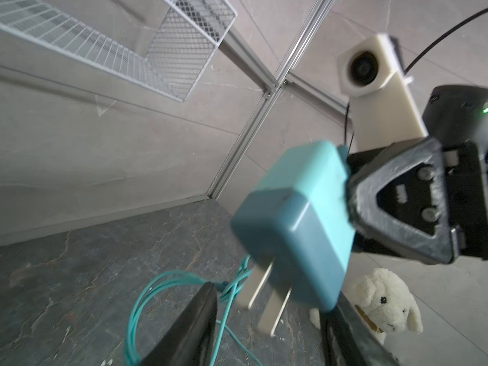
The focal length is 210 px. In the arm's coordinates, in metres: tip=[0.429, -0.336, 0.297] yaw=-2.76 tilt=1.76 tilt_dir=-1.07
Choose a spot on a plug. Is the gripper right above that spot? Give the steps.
Plug: pixel (292, 229)
Going straight down, the gripper lands at: (267, 296)
Error right in the picture ≈ -0.016 m, ignoring height (the point only appears right of the landing spot because of the viewpoint)
Error up in the picture ≈ -0.027 m, ignoring height (the point only appears above the landing spot because of the viewpoint)
Picture right, in the arm's axes = (cos(yaw), sin(yaw)) = (cos(-2.76), sin(-2.76)) = (-0.928, -0.372)
Picture up, in the arm's axes = (-sin(yaw), cos(yaw)) = (0.372, -0.928)
Move = error right · picture right + error up · picture up = -0.016 · (-0.928, -0.372) + (-0.027) · (0.372, -0.928) = (0.005, 0.031) m
New position = tip + move = (0.429, -0.336) + (0.005, 0.031) = (0.434, -0.305) m
Length of the move = √(0.005² + 0.031²) = 0.031 m
Lined up (within 0.02 m)? 0.031 ≥ 0.02, so no
